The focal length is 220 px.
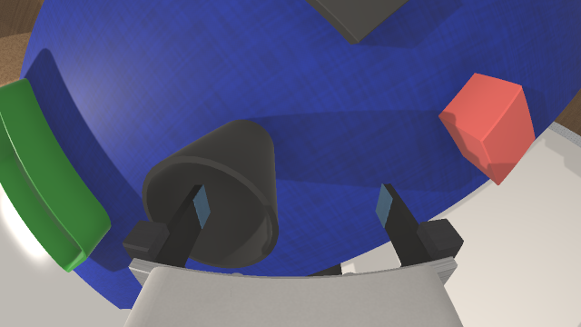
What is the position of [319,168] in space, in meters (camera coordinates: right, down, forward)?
(0.024, 0.004, 0.183)

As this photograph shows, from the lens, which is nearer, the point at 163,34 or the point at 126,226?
the point at 163,34

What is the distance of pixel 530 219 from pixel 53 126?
95.4 cm

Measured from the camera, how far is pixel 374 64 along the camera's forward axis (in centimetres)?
14.1

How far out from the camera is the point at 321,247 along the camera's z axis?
0.229m

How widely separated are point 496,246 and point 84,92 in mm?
785

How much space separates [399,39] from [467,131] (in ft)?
0.273

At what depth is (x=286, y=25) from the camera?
0.431ft

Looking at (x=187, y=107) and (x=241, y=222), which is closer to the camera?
(x=241, y=222)

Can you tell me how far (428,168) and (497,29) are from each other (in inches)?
6.34

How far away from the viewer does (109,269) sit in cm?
31.8

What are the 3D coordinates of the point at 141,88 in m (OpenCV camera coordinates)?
(-0.132, -0.066, 0.152)

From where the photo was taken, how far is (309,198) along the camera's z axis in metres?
0.198

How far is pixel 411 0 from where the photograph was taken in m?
0.114

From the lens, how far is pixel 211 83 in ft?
0.498

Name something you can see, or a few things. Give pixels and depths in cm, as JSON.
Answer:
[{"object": "block", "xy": [490, 124], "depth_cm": 10.0}, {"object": "bin", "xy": [56, 178], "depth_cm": 16.6}, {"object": "cup", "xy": [228, 198], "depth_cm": 15.9}]

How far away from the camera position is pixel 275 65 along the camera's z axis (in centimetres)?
14.5

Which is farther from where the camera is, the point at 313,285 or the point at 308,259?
the point at 308,259
